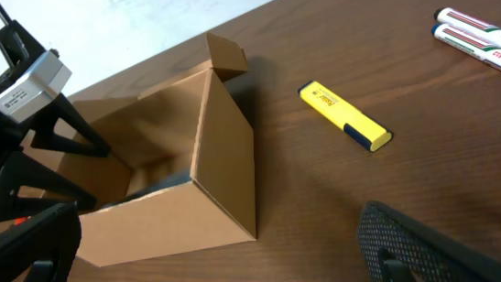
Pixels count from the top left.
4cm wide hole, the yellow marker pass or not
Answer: yes
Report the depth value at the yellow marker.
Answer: about 25.2cm
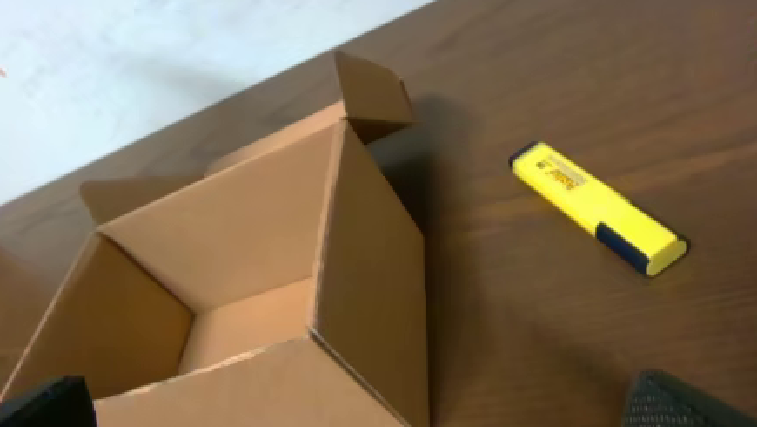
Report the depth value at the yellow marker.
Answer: about 25.2cm
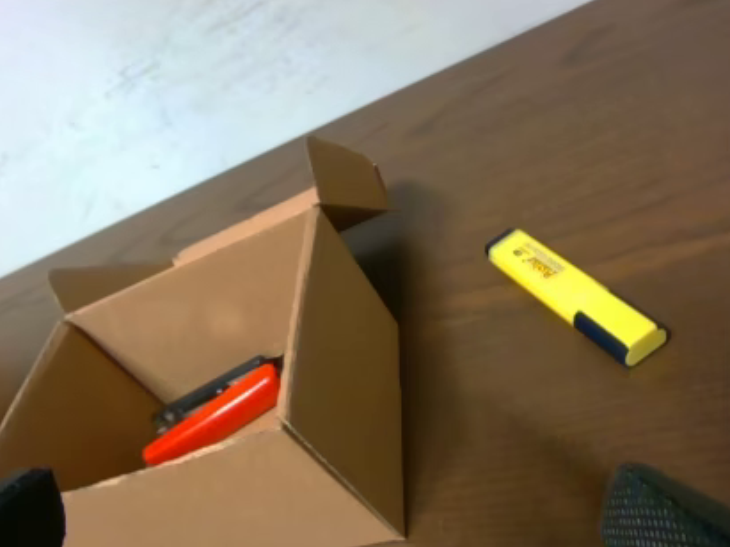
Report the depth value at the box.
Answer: about 23.1cm
